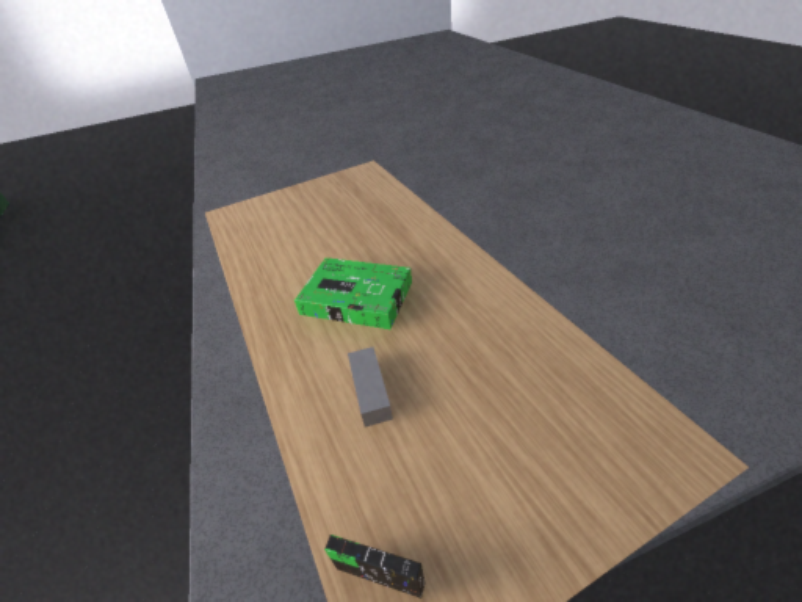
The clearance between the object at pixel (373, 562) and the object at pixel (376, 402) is 98 mm.
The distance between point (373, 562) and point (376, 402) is 127 mm.
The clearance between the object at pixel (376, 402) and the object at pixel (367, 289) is 42 mm.
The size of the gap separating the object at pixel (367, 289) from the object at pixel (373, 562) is 213 mm.
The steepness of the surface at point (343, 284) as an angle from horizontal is 0 degrees.
